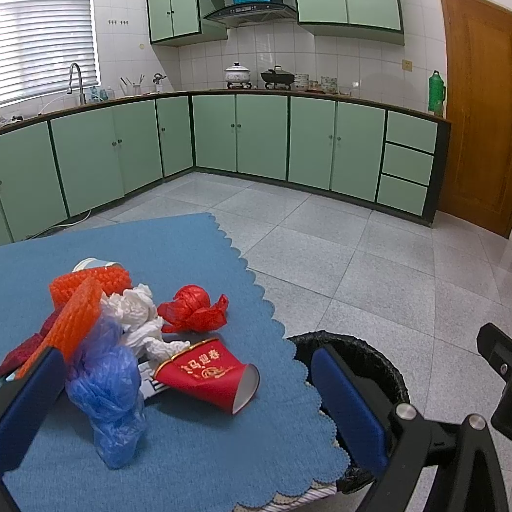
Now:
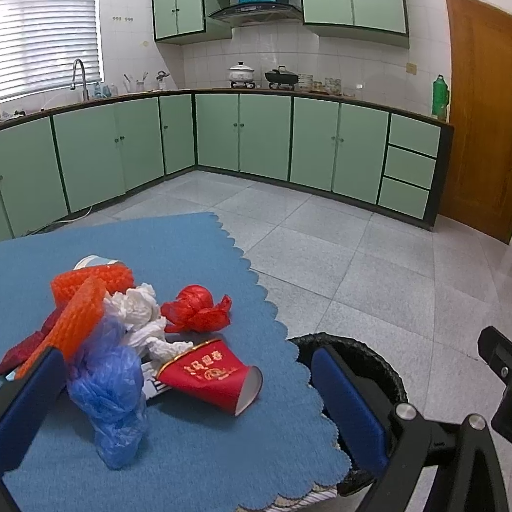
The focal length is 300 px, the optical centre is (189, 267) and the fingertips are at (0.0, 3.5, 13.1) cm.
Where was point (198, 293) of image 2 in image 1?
[195, 293]
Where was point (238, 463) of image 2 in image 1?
[237, 462]
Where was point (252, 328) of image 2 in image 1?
[251, 328]
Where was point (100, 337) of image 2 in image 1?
[97, 338]
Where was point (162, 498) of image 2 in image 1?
[162, 498]
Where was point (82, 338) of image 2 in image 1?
[79, 339]
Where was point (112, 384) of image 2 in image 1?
[110, 384]
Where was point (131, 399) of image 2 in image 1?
[129, 398]
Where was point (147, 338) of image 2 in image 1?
[144, 339]
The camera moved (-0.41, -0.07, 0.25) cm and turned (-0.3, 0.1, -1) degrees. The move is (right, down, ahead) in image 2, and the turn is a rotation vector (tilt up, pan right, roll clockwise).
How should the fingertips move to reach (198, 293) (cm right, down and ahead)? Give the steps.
Same point in image 1: (195, 293)
Lens distortion: small
Corrected for the turn = (195, 293) rotated by (0.3, -0.1, 1) degrees = (194, 292)
Disparity in x = 194 − 198 = -4 px, too small to triangulate
Depth by eye ≈ 37.0 cm
Right of the camera = (x − centre x) × depth ÷ focal length = (198 − 189) × 37.0 ÷ 300 = 1.1 cm
Down from the camera = (y − centre y) × depth ÷ focal length = (293 − 267) × 37.0 ÷ 300 = 3.2 cm
From the fingertips = (right, down, depth) − fingertips = (1.1, 3.2, 37.0) − (0.0, 3.5, 13.1) = (1.1, -0.3, 23.9) cm
Between the fingers? no
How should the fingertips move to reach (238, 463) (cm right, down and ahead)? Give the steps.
Same point in image 1: (237, 462)
Lens distortion: too large to triangulate
Depth by eye ≈ 22.7 cm
Right of the camera ≈ 4.4 cm
Down from the camera ≈ 17.7 cm
From the fingertips = (right, down, depth) − fingertips = (4.4, 17.7, 22.7) − (0.0, 3.5, 13.1) = (4.4, 14.2, 9.6) cm
Between the fingers? no
